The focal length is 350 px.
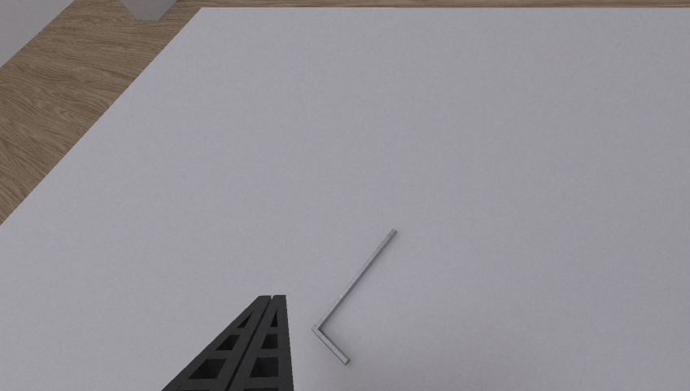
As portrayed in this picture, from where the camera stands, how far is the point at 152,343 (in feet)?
0.714

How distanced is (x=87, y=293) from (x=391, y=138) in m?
0.252

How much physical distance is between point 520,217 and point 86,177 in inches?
15.19

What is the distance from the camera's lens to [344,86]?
276 mm

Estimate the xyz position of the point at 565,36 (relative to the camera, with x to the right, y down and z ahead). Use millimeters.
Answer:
(141, -102, 224)

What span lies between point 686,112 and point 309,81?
24.0 centimetres

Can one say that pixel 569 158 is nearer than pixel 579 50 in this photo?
Yes

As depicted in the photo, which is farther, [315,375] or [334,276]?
[334,276]

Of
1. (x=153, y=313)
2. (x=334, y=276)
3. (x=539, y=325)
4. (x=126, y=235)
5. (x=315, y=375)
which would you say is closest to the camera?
(x=539, y=325)

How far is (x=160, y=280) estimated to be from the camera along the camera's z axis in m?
0.242

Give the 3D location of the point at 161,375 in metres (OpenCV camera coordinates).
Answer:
(-0.107, 0.105, 0.204)

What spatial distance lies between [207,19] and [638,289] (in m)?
0.485

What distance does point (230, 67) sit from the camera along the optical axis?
0.355 m

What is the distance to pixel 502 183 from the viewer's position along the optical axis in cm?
18.9

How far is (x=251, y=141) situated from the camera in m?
0.283

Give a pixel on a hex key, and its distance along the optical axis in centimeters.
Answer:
(342, 298), 18.5 centimeters

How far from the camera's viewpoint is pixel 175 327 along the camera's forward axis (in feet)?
0.715

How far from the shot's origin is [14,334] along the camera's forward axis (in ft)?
0.878
